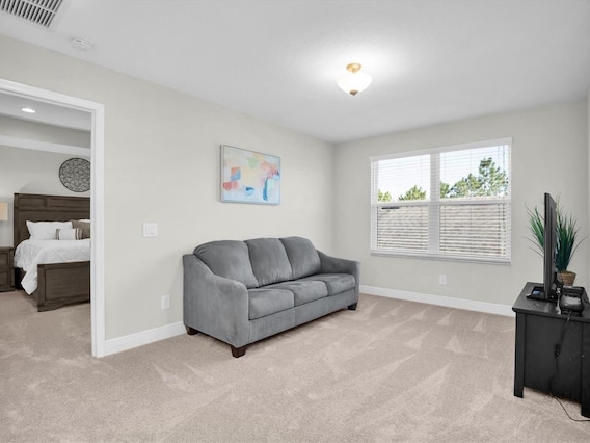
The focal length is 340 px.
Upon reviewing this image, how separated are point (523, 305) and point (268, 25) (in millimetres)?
2561

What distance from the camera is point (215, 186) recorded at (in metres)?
3.74

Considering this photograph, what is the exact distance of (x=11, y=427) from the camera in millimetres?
1832

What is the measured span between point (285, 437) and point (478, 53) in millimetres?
2951

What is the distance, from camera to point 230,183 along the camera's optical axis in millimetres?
3858

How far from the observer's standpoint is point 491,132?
4.07 m

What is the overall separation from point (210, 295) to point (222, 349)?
18.9 inches

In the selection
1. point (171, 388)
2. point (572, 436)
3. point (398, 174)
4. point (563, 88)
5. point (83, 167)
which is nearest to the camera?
point (572, 436)

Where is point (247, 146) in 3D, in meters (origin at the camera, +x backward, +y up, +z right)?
(-4.10, 0.92, -0.58)

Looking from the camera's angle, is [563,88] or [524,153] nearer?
[563,88]

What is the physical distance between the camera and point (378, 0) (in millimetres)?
1980

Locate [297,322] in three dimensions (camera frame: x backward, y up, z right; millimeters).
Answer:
(-3330, -1005, 26)

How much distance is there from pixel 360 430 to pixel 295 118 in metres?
3.47

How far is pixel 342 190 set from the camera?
217 inches

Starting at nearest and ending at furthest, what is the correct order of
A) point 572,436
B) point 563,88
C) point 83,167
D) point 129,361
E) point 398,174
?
point 572,436
point 129,361
point 563,88
point 398,174
point 83,167

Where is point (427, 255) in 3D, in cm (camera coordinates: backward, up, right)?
(-460, -46, 182)

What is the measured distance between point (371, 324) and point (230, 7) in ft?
10.3

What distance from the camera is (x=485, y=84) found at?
3170mm

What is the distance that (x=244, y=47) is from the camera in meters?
2.52

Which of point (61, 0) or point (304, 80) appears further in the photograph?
point (304, 80)

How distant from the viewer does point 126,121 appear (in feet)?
9.79

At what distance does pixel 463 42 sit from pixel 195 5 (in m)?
1.86

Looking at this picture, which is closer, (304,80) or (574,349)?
(574,349)
